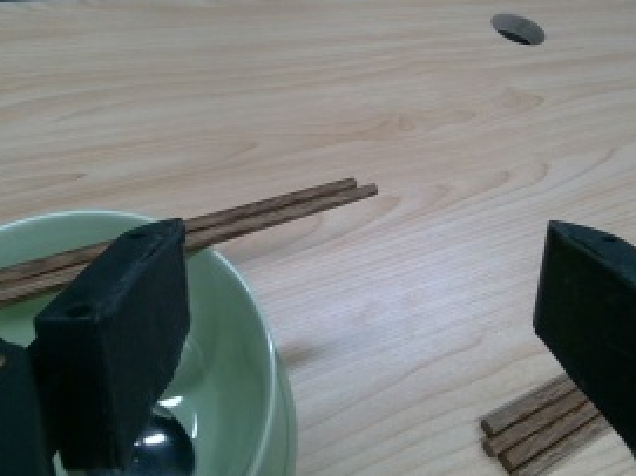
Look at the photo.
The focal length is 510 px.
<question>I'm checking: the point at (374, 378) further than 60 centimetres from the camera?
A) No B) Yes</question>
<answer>A)</answer>
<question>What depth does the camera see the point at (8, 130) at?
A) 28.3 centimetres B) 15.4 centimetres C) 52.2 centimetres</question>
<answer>A)</answer>
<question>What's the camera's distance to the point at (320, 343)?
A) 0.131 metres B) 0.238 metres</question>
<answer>B)</answer>
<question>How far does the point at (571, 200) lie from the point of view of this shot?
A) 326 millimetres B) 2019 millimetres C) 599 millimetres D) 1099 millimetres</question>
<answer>A)</answer>
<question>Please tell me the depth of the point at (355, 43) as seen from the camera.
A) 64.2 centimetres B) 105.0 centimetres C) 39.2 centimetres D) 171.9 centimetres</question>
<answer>C)</answer>
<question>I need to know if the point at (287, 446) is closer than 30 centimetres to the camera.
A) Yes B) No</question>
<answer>A)</answer>
